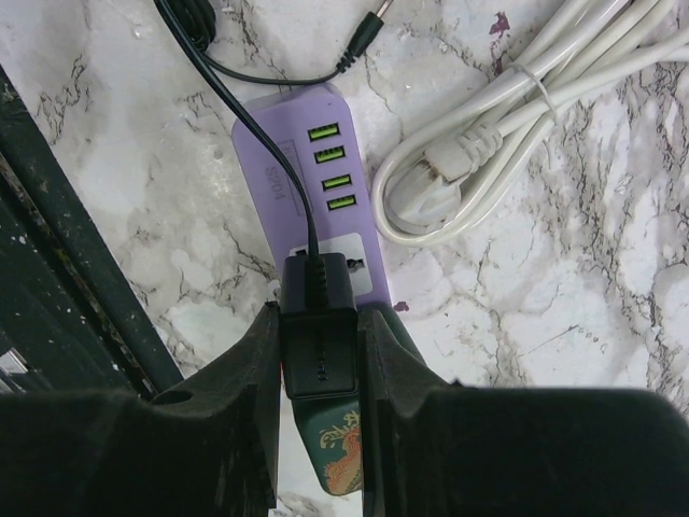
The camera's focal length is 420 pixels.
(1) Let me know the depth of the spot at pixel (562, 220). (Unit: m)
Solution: 0.239 m
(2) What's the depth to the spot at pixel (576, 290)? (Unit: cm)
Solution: 26.5 cm
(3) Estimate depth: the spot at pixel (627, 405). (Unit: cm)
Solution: 3.3 cm
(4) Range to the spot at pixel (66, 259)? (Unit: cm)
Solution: 22.1 cm
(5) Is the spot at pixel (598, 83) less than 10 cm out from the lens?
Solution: no
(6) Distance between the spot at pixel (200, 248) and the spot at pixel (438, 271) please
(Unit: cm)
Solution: 13.2 cm
